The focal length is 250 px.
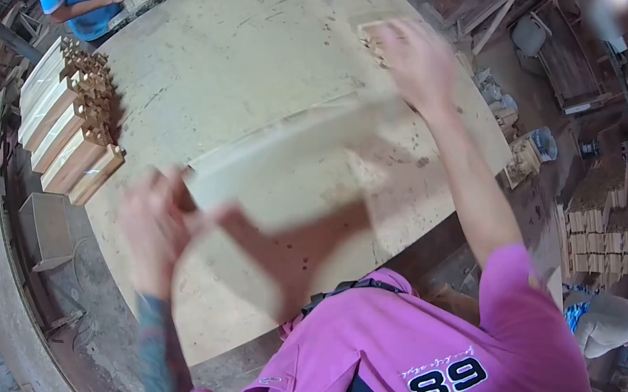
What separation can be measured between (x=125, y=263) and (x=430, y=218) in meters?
0.641

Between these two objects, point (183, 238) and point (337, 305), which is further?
point (337, 305)

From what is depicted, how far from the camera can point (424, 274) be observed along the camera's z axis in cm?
150.4

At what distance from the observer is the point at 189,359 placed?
0.509m

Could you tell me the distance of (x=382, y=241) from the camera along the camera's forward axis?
58.2cm

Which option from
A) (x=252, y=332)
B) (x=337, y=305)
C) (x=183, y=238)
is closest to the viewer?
(x=183, y=238)

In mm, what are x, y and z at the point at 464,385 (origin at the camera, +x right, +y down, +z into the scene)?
(122, 149, 131)

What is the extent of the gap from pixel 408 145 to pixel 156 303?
0.624 m

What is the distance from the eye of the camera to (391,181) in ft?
1.957

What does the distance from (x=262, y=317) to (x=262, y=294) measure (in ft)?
0.199

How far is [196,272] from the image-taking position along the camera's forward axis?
530mm

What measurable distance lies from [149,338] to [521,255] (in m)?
0.455

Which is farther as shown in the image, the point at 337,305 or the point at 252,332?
the point at 252,332

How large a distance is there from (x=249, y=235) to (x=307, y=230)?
0.132m

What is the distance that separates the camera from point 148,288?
0.218 m

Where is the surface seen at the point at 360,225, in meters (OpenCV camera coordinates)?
(0.109, 0.067, 0.579)

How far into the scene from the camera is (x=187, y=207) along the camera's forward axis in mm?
251

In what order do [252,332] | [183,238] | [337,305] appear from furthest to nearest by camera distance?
[252,332] → [337,305] → [183,238]

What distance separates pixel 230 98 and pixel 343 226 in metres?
0.415

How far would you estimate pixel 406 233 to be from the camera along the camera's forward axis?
59.1cm

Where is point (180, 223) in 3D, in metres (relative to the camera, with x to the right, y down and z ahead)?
(-0.142, 0.028, 0.242)

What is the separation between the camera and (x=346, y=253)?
0.571m
